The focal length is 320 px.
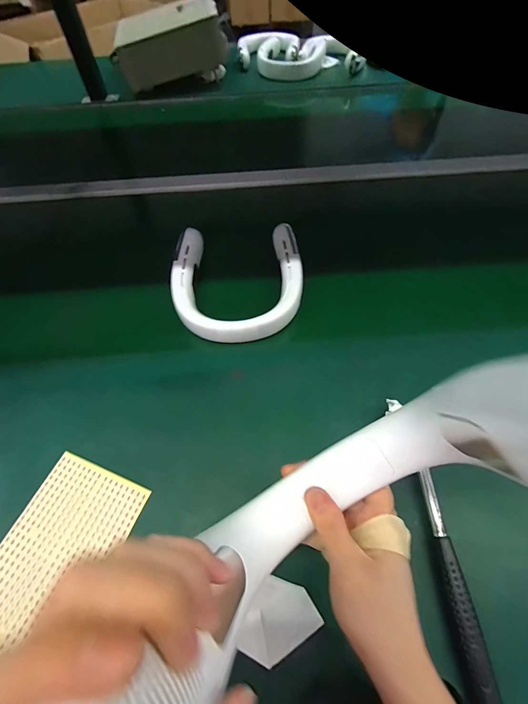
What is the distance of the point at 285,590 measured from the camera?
295 millimetres

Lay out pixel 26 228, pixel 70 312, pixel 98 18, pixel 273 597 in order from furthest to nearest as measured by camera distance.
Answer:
pixel 98 18 > pixel 26 228 > pixel 70 312 > pixel 273 597

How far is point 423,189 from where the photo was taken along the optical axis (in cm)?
110.7

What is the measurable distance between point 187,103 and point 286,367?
873 mm

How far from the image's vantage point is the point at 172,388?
419mm

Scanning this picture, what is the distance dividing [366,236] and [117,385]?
1.133 m

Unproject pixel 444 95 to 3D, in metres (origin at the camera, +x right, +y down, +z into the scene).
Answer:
(0.582, -0.828, 1.046)

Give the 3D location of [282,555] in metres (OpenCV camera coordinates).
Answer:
(0.012, 0.136, 0.216)

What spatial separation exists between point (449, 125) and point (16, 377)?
4.679ft

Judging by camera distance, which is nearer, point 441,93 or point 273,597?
point 273,597

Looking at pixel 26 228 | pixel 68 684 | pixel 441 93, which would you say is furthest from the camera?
pixel 441 93

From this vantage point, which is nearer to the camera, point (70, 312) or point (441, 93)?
point (70, 312)

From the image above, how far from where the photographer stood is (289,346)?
44.8 centimetres

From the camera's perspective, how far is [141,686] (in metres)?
0.086

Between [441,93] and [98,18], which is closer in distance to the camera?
[441,93]

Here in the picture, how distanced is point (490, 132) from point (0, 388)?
4.973 ft

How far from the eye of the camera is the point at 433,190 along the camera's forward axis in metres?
1.100

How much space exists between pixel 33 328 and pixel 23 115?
3.196ft

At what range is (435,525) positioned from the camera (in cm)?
30.6

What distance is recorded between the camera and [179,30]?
819 millimetres

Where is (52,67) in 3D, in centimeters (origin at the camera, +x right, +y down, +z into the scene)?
(-71.9, -96.7, 110.4)

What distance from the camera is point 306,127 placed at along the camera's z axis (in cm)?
147.8

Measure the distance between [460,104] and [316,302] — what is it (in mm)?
1077
